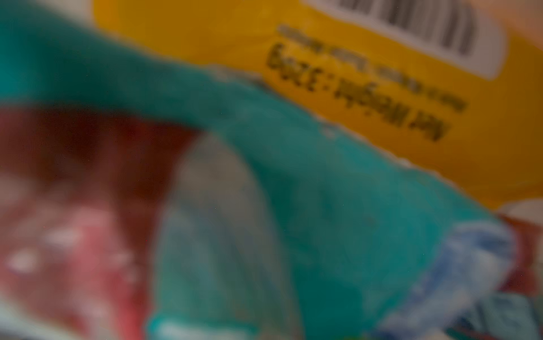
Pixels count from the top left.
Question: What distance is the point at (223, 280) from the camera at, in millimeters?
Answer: About 51 millimeters.

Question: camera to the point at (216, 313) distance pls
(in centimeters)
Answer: About 5.0 centimeters.

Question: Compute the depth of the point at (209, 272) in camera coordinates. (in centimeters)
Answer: About 5.1 centimeters.

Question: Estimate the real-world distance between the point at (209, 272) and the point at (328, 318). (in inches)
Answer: About 1.7 inches.

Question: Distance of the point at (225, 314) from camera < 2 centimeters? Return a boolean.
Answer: False

